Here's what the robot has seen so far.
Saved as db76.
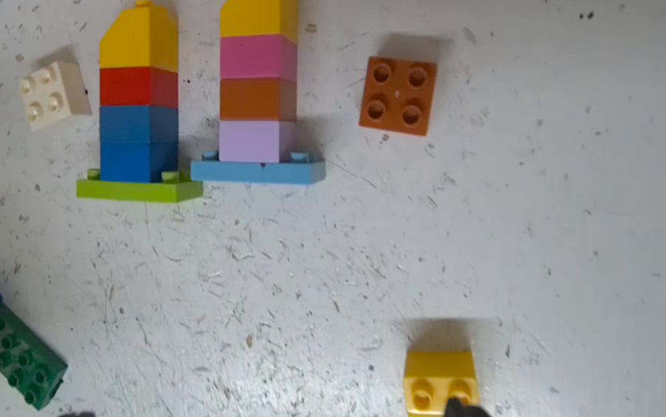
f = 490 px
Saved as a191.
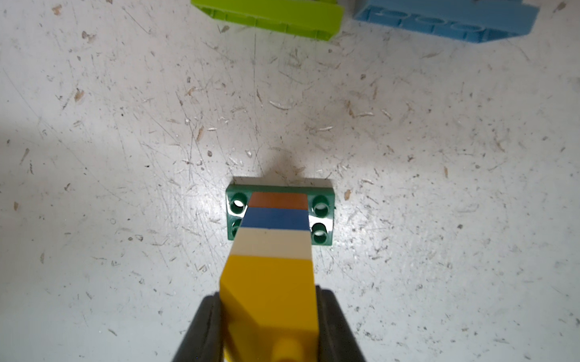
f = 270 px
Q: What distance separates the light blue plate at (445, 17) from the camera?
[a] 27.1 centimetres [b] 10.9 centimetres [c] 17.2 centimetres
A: b
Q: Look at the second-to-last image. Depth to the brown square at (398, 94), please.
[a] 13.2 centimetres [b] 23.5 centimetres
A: b
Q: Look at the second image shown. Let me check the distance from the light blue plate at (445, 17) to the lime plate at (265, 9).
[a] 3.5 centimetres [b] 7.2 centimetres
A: b
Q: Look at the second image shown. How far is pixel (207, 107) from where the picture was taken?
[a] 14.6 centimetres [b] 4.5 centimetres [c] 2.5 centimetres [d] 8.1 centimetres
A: a
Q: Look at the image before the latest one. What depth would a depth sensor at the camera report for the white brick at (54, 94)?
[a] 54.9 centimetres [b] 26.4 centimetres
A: b
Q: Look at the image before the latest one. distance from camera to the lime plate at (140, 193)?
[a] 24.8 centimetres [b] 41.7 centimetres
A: a
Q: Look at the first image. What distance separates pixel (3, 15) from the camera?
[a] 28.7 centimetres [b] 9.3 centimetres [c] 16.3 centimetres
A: a
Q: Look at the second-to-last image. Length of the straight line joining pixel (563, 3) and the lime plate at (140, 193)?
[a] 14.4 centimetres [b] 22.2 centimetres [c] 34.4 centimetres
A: b
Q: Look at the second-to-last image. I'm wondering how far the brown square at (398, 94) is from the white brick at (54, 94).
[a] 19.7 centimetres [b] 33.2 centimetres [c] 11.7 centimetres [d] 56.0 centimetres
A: a
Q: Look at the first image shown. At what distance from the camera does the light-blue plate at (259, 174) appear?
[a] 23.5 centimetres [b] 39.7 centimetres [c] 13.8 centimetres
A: a
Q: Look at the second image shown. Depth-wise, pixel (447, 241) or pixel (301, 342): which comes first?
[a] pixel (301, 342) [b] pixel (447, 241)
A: a
